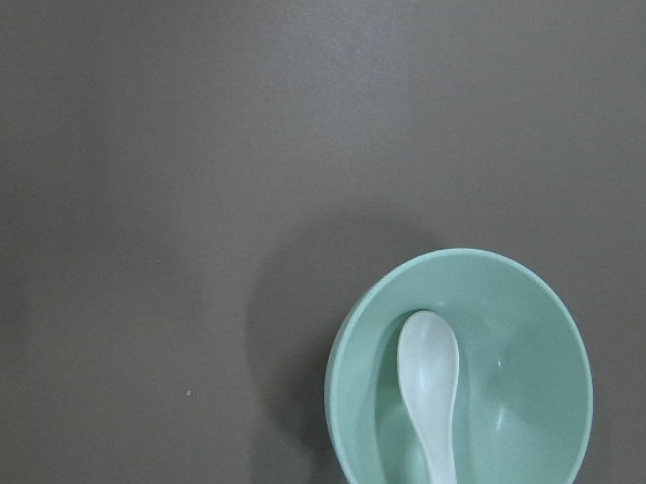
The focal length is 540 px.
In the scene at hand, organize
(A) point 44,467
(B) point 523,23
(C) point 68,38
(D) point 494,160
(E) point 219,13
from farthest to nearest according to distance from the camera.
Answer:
1. (B) point 523,23
2. (D) point 494,160
3. (E) point 219,13
4. (C) point 68,38
5. (A) point 44,467

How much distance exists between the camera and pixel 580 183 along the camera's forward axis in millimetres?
345

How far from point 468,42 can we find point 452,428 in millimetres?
228

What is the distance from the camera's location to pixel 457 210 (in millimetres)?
314

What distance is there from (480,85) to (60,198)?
0.808 ft

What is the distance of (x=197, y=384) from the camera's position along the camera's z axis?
0.26 metres

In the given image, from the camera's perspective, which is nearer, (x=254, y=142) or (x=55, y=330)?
(x=55, y=330)

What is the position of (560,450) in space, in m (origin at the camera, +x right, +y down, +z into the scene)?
(0.113, 0.099, 0.257)

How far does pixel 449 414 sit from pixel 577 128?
8.10 inches

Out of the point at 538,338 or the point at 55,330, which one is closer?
the point at 55,330

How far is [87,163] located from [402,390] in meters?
0.19

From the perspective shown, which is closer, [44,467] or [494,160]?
[44,467]

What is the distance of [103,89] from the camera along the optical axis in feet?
0.86

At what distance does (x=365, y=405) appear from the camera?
0.885 ft

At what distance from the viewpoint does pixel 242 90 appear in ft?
0.94

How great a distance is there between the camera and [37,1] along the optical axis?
0.851ft

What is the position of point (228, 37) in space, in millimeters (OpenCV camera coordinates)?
(-50, -109, 287)

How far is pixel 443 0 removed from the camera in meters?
0.33

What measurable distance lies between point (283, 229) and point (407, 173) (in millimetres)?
81

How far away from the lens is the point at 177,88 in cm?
27.4

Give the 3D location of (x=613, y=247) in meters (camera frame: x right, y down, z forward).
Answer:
(0.184, 0.003, 0.346)

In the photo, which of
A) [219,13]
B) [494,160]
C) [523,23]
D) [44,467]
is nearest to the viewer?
[44,467]

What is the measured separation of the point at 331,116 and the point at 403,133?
4.4 cm
